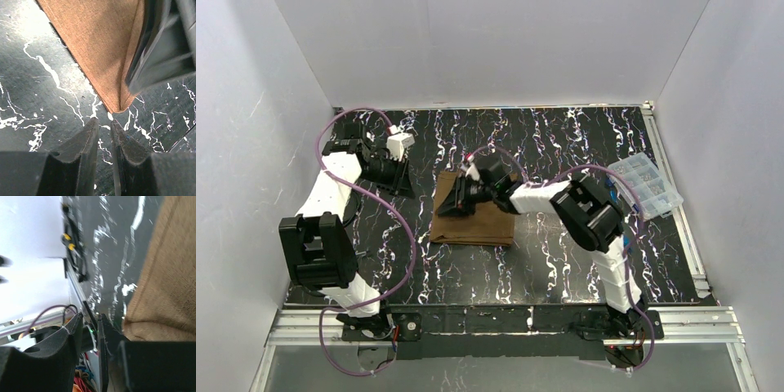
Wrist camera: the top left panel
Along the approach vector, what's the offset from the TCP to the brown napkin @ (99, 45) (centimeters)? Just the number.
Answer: 14.5
